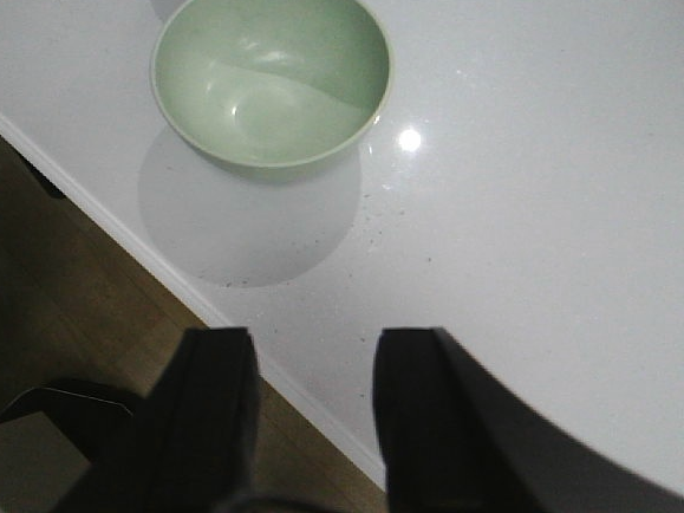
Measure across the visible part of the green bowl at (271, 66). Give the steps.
Actual span ≈ 12.7 cm
Opposite edges: (151, 69), (389, 69)
Span in pixels = 389 - 151 = 238 px
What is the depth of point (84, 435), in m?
0.928
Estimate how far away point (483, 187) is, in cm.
35.7
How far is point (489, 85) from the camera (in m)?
0.389
